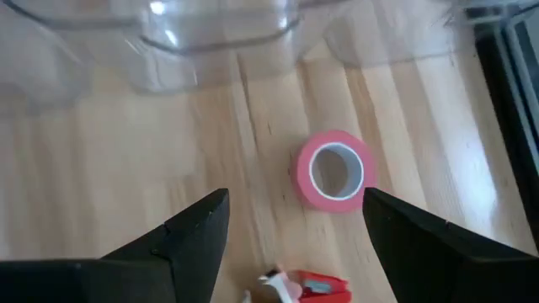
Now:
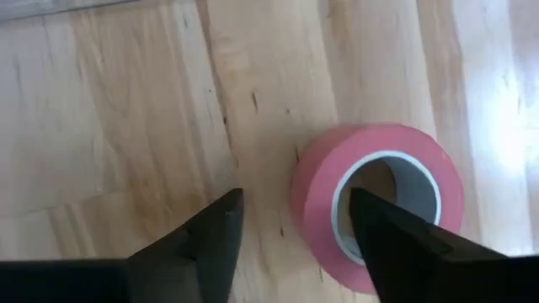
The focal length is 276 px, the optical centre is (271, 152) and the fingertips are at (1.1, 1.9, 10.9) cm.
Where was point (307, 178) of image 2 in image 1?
[295, 161]
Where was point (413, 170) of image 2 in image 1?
[348, 153]
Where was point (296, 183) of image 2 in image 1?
[291, 169]
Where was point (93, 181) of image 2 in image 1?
[188, 165]
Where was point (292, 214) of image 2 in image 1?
[290, 185]
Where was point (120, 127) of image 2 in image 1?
[204, 141]
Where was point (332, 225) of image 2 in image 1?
[310, 179]
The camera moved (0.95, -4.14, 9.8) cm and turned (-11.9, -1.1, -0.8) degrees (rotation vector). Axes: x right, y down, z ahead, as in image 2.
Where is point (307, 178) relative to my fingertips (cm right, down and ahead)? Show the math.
In image 1: (295, 161)
Lens distortion: small
With the camera's turn undone = (295, 161) rotated by (11.9, 1.1, 0.8) degrees = (301, 104)
Shift in y = 104 - 178 = -74 px
Pixels from centre = 104 - 152 = -48 px
Depth = (focal length × move down - pixels from centre × move ahead) / shift = (276 × (-4.14) - (-48) × 9.8) / (-74) = (-1142.64 - (-470.4)) / (-74) = -672.24 / (-74) = 9.1 cm
Right of the camera = (x - centre x) × depth / focal length = (307 - 271) × 9.1 / 276 = 1.2 cm
Down from the camera = (y - centre y) × depth / focal length = (178 - 152) × 9.1 / 276 = 0.9 cm
Offset = (right, down, depth) - fingertips = (1.2, 0.9, 9.1) - (1.1, 1.9, 10.9) = (0.1, -1.0, -1.8) cm
Between the fingers? maybe
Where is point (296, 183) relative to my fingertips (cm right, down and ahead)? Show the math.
In image 1: (291, 169)
Lens distortion: small
With the camera's turn undone = (291, 169) rotated by (11.9, 1.1, 0.8) degrees = (297, 112)
Shift in y = 112 - 183 = -71 px
Pixels from centre = 112 - 152 = -40 px
Depth = (focal length × move down - pixels from centre × move ahead) / shift = (276 × (-4.14) - (-40) × 9.8) / (-71) = (-1142.64 - (-392)) / (-71) = -750.64 / (-71) = 10.6 cm
Right of the camera = (x - centre x) × depth / focal length = (296 - 271) × 10.6 / 276 = 1.0 cm
Down from the camera = (y - centre y) × depth / focal length = (183 - 152) × 10.6 / 276 = 1.2 cm
Offset = (right, down, depth) - fingertips = (1.0, 1.2, 10.6) - (1.1, 1.9, 10.9) = (-0.1, -0.7, -0.3) cm
Between the fingers? yes
